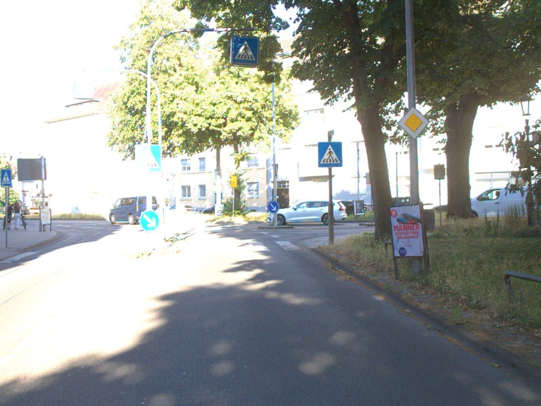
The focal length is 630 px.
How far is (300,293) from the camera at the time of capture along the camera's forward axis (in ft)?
35.2

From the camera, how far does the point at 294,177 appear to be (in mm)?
63222

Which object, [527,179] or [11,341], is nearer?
[11,341]

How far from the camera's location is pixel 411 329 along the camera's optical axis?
7.76 metres

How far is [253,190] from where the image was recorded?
66979 mm

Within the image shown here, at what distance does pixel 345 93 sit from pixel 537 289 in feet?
37.0

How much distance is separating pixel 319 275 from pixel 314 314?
14.4ft

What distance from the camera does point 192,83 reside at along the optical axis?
47066 millimetres

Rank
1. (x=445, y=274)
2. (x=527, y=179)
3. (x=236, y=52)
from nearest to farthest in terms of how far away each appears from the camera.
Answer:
1. (x=445, y=274)
2. (x=527, y=179)
3. (x=236, y=52)

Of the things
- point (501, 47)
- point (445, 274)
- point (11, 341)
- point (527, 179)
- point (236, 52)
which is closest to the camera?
point (11, 341)

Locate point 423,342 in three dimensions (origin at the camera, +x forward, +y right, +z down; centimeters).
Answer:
(713, 168, 147)

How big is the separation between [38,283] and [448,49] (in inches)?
490

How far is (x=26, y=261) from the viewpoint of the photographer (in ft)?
57.8

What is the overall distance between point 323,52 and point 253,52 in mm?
2621

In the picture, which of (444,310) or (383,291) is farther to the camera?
(383,291)

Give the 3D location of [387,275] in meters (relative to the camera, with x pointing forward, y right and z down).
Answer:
(11.80, 2.15, 1.27)

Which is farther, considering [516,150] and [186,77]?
[186,77]

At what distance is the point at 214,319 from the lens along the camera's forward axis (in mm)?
8300

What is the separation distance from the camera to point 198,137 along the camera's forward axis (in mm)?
47724

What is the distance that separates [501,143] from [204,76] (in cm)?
3746

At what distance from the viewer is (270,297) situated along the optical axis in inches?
405

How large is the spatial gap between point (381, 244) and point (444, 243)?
183cm

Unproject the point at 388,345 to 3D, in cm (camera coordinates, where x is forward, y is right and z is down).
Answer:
(690, 126, 146)
